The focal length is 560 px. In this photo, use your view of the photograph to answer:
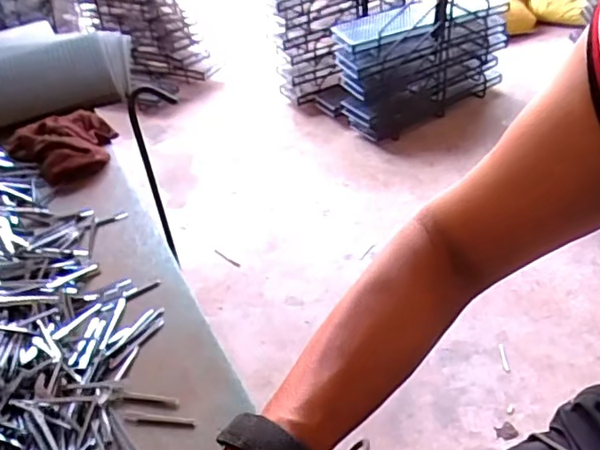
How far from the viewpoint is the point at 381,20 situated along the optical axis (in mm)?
1907

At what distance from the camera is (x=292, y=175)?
5.525 feet

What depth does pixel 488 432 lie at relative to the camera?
3.408 feet

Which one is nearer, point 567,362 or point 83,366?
point 83,366

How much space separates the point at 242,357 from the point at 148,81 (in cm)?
125.6

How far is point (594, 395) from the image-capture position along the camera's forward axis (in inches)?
18.62

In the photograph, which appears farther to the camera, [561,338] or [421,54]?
[421,54]

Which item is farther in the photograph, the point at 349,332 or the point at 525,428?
the point at 525,428

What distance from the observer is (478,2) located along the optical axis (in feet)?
5.997

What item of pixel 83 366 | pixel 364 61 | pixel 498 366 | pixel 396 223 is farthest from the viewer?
pixel 364 61

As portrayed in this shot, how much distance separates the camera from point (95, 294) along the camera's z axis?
61.4cm

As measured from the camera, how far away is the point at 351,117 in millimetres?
1750

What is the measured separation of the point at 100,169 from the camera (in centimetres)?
79.3

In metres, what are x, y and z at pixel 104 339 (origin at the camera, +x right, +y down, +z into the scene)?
(-0.192, 0.112, 0.557)

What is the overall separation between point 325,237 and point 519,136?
1.177 meters

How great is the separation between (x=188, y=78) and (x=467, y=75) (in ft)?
3.196

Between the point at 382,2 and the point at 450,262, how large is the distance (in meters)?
1.775

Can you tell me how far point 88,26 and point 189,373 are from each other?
6.321ft

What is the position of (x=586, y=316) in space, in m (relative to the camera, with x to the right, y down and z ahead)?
(0.607, 0.193, 1.174)

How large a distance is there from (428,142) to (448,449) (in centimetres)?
103.1

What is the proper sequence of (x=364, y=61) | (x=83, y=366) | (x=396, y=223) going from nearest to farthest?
(x=83, y=366) → (x=396, y=223) → (x=364, y=61)

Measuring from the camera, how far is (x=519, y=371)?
3.716ft

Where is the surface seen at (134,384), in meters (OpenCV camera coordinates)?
(-0.150, 0.145, 0.514)
